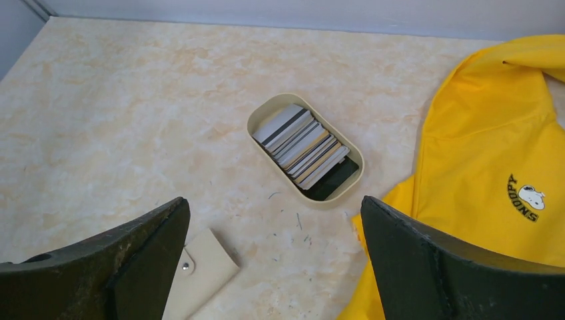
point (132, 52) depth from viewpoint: 61.5cm.
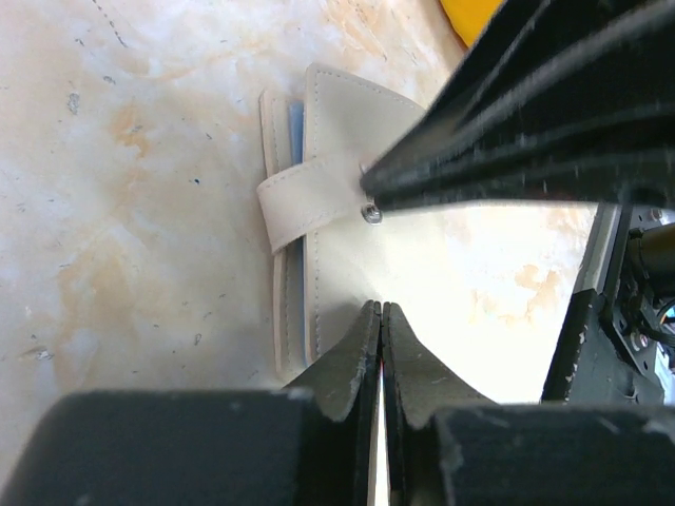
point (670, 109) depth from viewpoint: 7.6cm.
